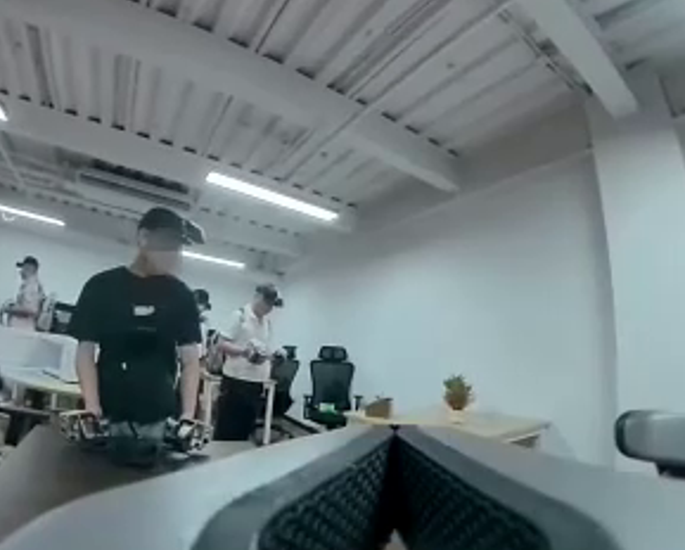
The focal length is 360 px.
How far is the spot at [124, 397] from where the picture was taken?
roughly 1227mm
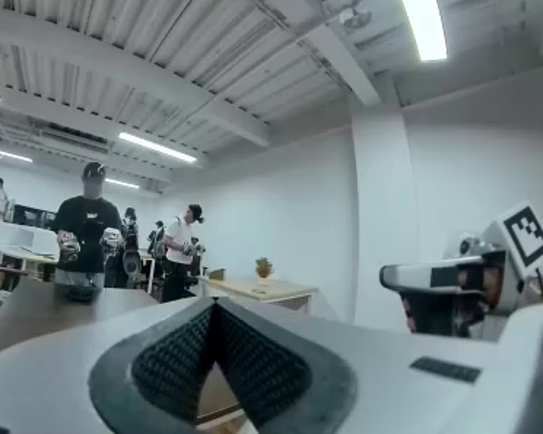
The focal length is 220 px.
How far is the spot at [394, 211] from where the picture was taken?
roughly 2035mm
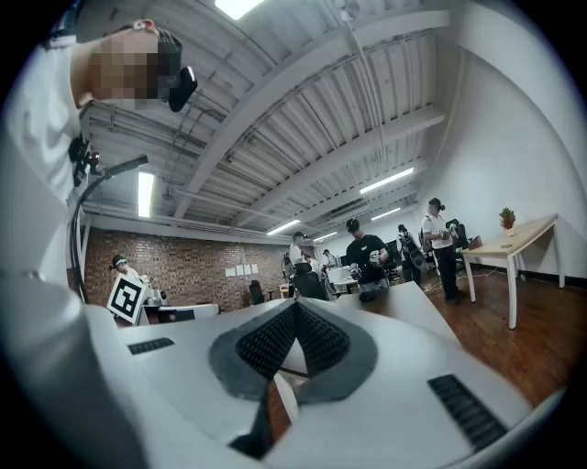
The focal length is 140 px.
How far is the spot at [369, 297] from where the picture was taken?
roughly 1056mm
